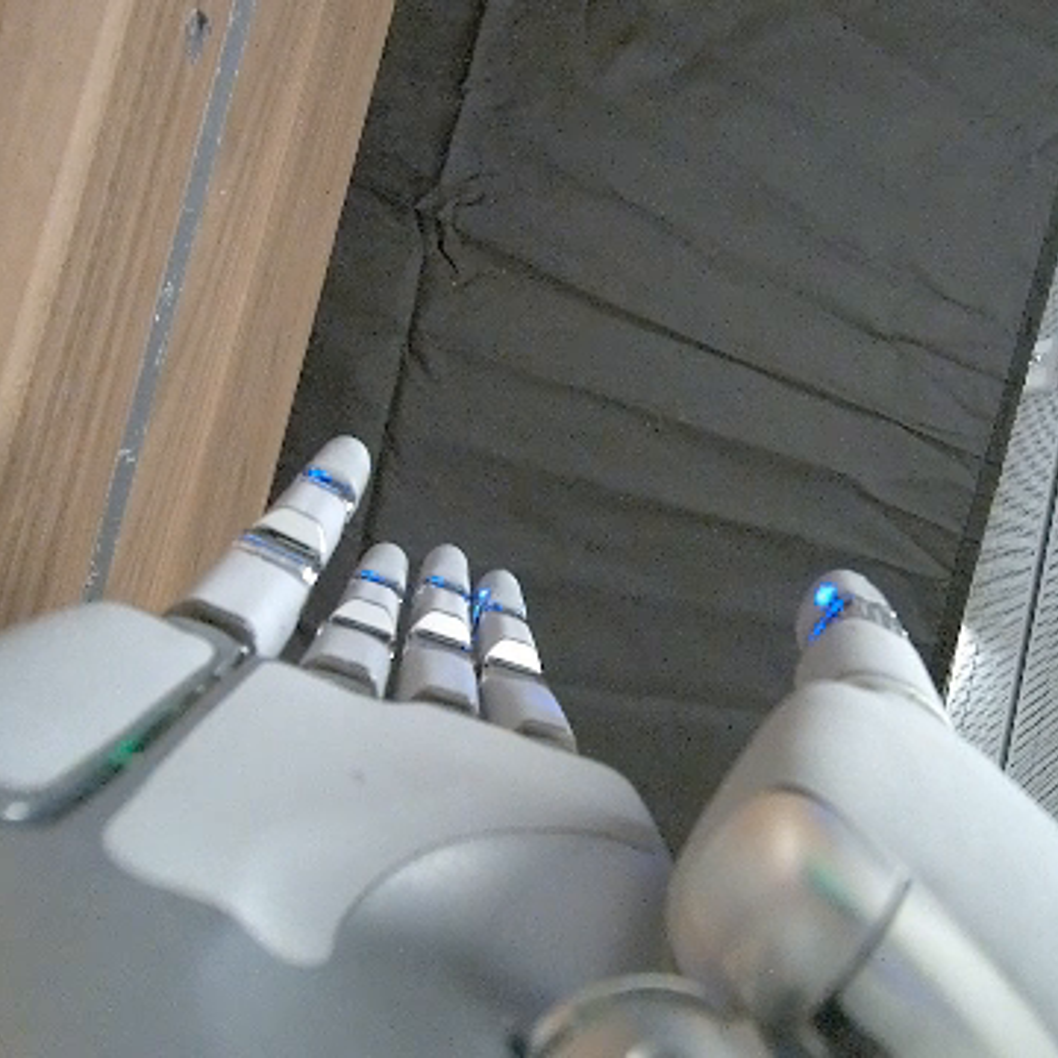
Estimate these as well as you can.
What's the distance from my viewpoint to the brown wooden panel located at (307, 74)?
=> 14 inches
